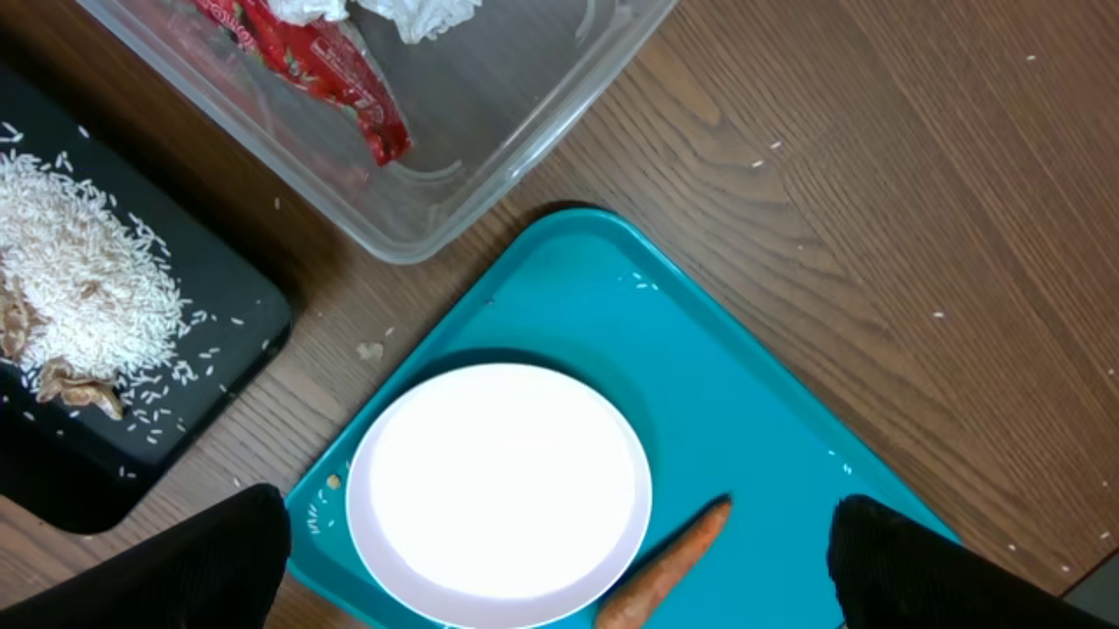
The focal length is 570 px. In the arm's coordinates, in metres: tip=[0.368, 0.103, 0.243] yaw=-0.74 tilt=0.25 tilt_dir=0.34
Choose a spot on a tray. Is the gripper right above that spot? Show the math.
Tray: at (584, 306)
Where the gripper would land: (510, 275)
Error right in the picture ≈ 0.044 m
Error up in the picture ≈ -0.019 m
Picture right, in the arm's axes = (cos(yaw), sin(yaw)) = (cos(-0.74), sin(-0.74)) = (0.738, -0.674)
Picture up, in the arm's axes = (-sin(yaw), cos(yaw)) = (0.674, 0.738)
Move = error right * picture right + error up * picture up = 0.044 * (0.738, -0.674) + (-0.019) * (0.674, 0.738) = (0.020, -0.044) m
Target = tip + move = (0.368, 0.103) + (0.020, -0.044) = (0.388, 0.059) m
Distance to move = sqrt(0.020^2 + (-0.044)^2) = 0.048 m
Lined up (within 0.02 m)? 0.048 >= 0.02, so no
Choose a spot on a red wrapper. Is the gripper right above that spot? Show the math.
Red wrapper: at (312, 53)
Where the gripper would land: (510, 275)
Error right in the picture ≈ -0.093 m
Error up in the picture ≈ 0.113 m
Picture right, in the arm's axes = (cos(yaw), sin(yaw)) = (cos(-0.74), sin(-0.74)) = (0.738, -0.674)
Picture up, in the arm's axes = (-sin(yaw), cos(yaw)) = (0.674, 0.738)
Move = error right * picture right + error up * picture up = -0.093 * (0.738, -0.674) + 0.113 * (0.674, 0.738) = (0.008, 0.146) m
Target = tip + move = (0.368, 0.103) + (0.008, 0.146) = (0.376, 0.249) m
Distance to move = sqrt(0.008^2 + 0.146^2) = 0.146 m
Lined up (within 0.02 m)? 0.146 >= 0.02, so no
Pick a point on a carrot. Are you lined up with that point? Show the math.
Carrot: at (686, 549)
Where the gripper would land: (510, 275)
Error right in the picture ≈ 0.115 m
Error up in the picture ≈ -0.182 m
Picture right, in the arm's axes = (cos(yaw), sin(yaw)) = (cos(-0.74), sin(-0.74)) = (0.738, -0.674)
Picture up, in the arm's axes = (-sin(yaw), cos(yaw)) = (0.674, 0.738)
Move = error right * picture right + error up * picture up = 0.115 * (0.738, -0.674) + (-0.182) * (0.674, 0.738) = (-0.038, -0.212) m
Target = tip + move = (0.368, 0.103) + (-0.038, -0.212) = (0.330, -0.109) m
Distance to move = sqrt((-0.038)^2 + (-0.212)^2) = 0.215 m
Lined up (within 0.02 m)? 0.215 >= 0.02, so no
